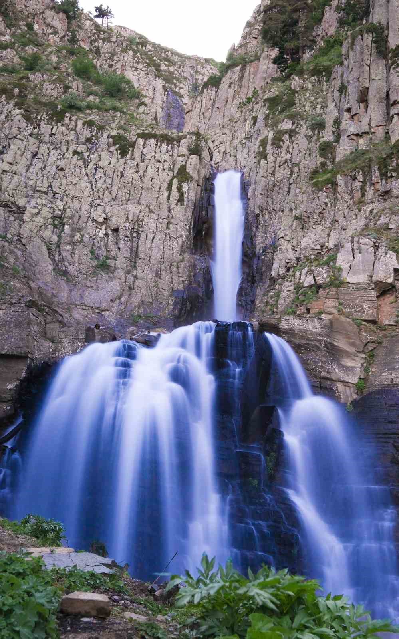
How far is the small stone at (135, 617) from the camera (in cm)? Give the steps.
Edges: (123, 614), (147, 619)
True size ≈ 24.9 cm
Apparent size = √((147 - 123)² + (619 - 614)²) = 25 px
Focal length ≈ 480 px
Depth = focal length × true size / apparent size = 480 × 24.9 / 25 = 478.1 cm
